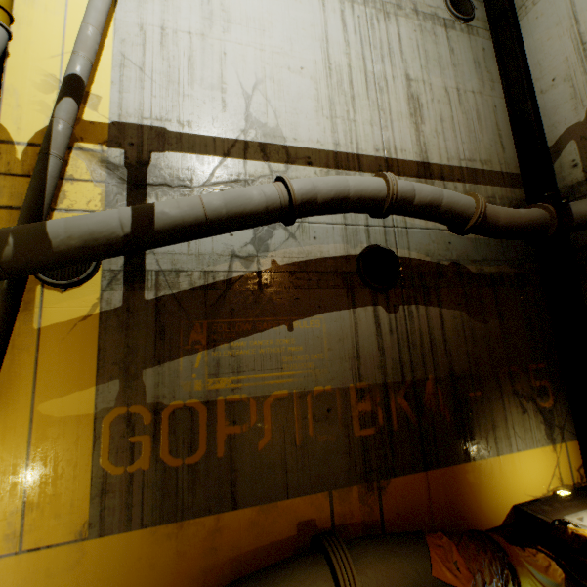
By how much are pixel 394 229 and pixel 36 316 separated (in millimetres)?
5536

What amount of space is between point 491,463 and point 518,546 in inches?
43.4

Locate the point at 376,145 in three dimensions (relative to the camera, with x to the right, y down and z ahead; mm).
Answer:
(1571, -2816, 5882)

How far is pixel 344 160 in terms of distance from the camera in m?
5.61

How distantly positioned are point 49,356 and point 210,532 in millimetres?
2996

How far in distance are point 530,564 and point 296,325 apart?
4.22 metres

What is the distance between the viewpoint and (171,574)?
383cm

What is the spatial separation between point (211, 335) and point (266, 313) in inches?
33.8

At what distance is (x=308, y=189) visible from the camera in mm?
3888

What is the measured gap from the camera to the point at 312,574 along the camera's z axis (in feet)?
10.8

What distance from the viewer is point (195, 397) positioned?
13.9 ft

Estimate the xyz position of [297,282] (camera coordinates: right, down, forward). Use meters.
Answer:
(0.06, -0.17, 4.94)

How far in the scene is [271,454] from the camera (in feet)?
14.4

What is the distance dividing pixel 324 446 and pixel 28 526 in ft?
11.9

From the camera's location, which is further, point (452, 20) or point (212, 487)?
point (452, 20)

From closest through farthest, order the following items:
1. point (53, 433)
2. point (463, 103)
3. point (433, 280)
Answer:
point (53, 433), point (433, 280), point (463, 103)

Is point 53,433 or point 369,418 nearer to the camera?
point 53,433

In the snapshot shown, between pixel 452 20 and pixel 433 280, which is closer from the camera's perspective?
pixel 433 280

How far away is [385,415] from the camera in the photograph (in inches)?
196

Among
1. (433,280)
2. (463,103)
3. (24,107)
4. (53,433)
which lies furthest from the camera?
(463,103)

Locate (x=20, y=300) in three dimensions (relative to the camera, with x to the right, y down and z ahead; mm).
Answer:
(-3171, 76, 3594)

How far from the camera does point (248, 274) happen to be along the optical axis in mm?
4740

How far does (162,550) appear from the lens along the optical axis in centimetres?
385
